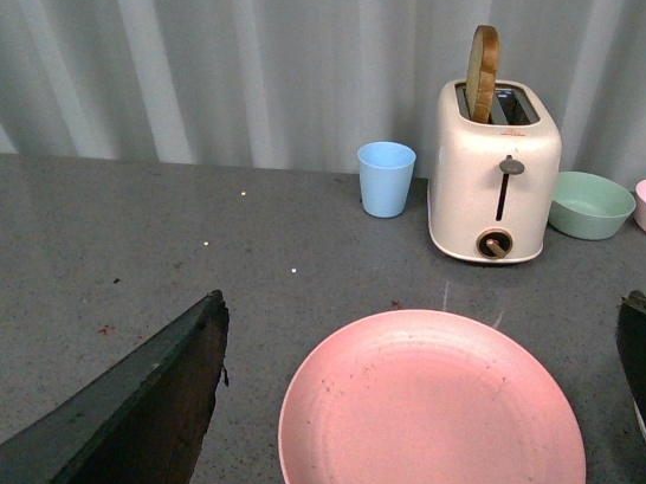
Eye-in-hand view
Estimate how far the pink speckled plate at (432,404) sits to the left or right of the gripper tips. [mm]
Right: 38 millimetres
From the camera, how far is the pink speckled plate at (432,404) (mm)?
404 millimetres
